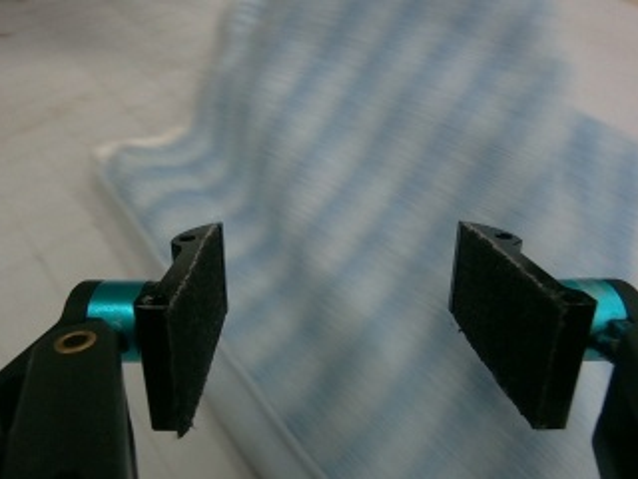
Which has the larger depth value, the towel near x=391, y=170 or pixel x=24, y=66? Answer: pixel x=24, y=66
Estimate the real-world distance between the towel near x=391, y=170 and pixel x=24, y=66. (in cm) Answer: 21.4 centimeters
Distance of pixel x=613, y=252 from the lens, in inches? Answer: 7.2 inches
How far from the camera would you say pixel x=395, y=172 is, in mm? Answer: 199 millimeters
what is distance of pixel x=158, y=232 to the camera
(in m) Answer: 0.172 meters
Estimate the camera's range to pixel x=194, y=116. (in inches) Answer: 8.5 inches
